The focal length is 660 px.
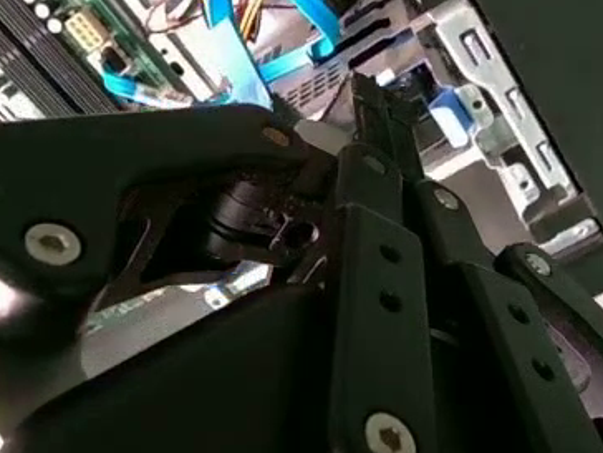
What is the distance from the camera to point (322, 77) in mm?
263

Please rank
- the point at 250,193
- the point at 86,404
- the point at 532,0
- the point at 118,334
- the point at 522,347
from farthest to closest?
the point at 118,334 → the point at 532,0 → the point at 250,193 → the point at 522,347 → the point at 86,404

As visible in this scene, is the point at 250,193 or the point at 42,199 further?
the point at 250,193

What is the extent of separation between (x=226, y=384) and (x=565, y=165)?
0.171 metres

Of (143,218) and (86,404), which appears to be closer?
(86,404)

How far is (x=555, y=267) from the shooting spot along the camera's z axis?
123mm

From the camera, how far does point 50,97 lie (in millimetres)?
356

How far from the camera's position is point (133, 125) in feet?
0.317

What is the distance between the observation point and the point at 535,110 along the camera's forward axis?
200 mm

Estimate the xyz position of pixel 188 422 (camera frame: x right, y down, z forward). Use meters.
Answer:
(-0.011, 0.019, 0.067)

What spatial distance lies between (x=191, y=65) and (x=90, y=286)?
0.305m

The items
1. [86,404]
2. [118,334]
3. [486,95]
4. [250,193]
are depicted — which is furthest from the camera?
[118,334]

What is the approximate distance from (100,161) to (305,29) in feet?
0.875

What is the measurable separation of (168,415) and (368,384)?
0.068ft

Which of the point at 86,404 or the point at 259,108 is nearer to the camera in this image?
the point at 86,404

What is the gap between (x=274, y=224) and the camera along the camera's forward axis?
0.371 feet

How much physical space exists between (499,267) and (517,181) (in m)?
0.112

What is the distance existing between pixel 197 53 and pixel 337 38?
12.5 centimetres

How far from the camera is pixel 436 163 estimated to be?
0.228m

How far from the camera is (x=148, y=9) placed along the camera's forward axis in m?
0.339

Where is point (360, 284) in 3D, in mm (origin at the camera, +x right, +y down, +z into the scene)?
(8, 7, 85)

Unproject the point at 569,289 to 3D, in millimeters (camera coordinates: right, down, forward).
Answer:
(48, 11, 118)

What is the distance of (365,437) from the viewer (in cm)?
6.5
